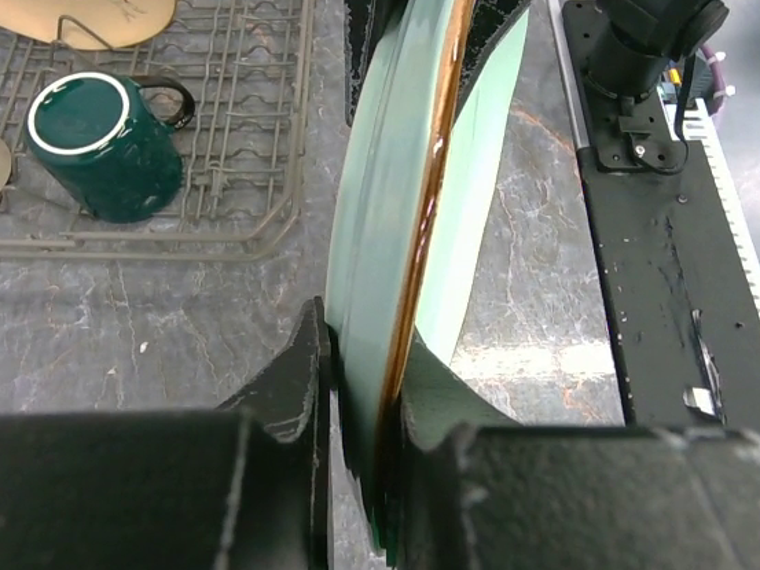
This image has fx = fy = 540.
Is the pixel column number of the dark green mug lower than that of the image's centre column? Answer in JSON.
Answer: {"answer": "yes"}
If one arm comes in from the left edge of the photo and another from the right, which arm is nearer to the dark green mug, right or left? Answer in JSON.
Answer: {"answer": "left"}
